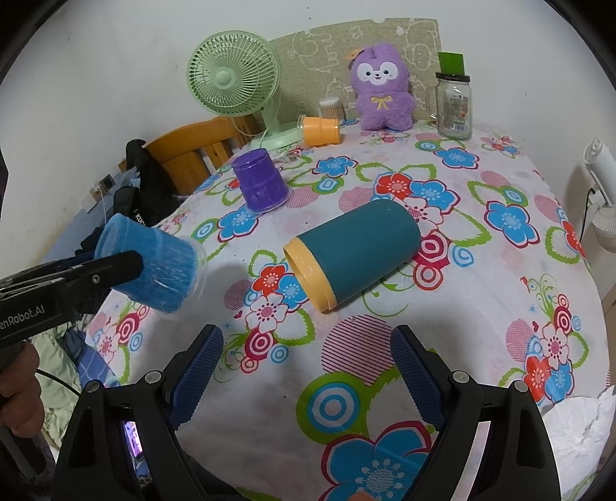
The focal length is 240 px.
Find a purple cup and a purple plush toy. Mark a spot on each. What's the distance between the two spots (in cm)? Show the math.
Purple cup: at (264, 188), depth ≈ 30.5 cm
Purple plush toy: at (379, 73), depth ≈ 36.9 cm
Offset across the image ≈ 37.3 cm
Depth offset = 36.9 − 30.5 = 6.4 cm
Straight-line distance = √(offset across the image² + depth offset²) = √(37.3² + 6.4²) = 37.8 cm
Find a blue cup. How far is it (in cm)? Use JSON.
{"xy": [165, 280], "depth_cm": 14.7}
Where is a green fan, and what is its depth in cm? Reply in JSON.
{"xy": [234, 70], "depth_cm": 34.2}
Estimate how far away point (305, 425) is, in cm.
14.2
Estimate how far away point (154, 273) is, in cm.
14.0
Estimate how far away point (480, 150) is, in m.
0.320
